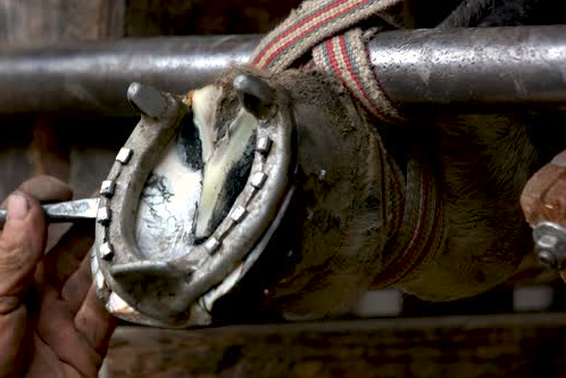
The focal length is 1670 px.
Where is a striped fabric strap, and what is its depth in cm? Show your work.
Position in the image: (415, 227)
Edges: (399, 284), (427, 161)
Span in pixels = sqrt((427 - 399)^2 + (284 - 161)^2) = 126 px
Physical span: about 8.3 cm
Depth = focal length * physical span / span in pixels = 1670 * 8.3 / 126 = 110.0 cm
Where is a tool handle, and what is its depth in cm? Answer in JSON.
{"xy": [49, 214], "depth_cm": 123.7}
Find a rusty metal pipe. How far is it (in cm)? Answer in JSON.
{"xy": [73, 74], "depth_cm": 137.3}
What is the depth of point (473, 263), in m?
1.189
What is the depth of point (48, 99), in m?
1.407
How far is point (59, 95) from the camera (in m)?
1.394
